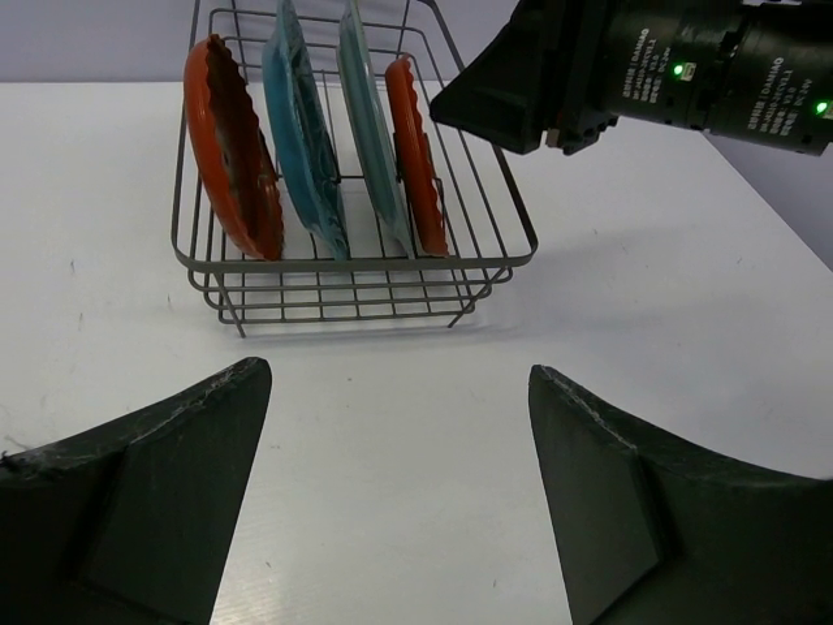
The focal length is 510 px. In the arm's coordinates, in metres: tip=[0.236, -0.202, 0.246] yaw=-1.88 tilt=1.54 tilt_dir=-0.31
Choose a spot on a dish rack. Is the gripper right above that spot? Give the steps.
Dish rack: at (385, 287)
Where the gripper would land: (327, 557)
Offset right in the picture ≈ 0.023 m
Offset up in the picture ≈ 0.216 m
Picture right, in the arm's axes = (cos(yaw), sin(yaw)) = (cos(-1.88), sin(-1.88)) = (-0.304, -0.953)
Picture up, in the arm's axes = (-sin(yaw), cos(yaw)) = (0.953, -0.304)
Move = offset right × picture right + offset up × picture up = 0.023 × (-0.304, -0.953) + 0.216 × (0.953, -0.304) = (0.199, -0.088) m
Goal = tip + move = (0.236, -0.202) + (0.199, -0.088) = (0.435, -0.290) m
Length of the move = √(0.199² + (-0.088)²) = 0.218 m
Lined up (within 0.02 m)? 0.218 ≥ 0.02, so no
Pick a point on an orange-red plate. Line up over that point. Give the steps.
Orange-red plate: at (236, 166)
Where the gripper would land: (327, 557)
Offset right in the picture ≈ -0.099 m
Offset up in the picture ≈ 0.219 m
Picture right, in the arm's axes = (cos(yaw), sin(yaw)) = (cos(-1.88), sin(-1.88)) = (-0.304, -0.953)
Picture up, in the arm's axes = (-sin(yaw), cos(yaw)) = (0.953, -0.304)
Move = offset right × picture right + offset up × picture up = -0.099 × (-0.304, -0.953) + 0.219 × (0.953, -0.304) = (0.239, 0.028) m
Goal = tip + move = (0.236, -0.202) + (0.239, 0.028) = (0.475, -0.174) m
Length of the move = √(0.239² + 0.028²) = 0.241 m
Lined up before moving (within 0.02 m)? 0.241 ≥ 0.02, so no
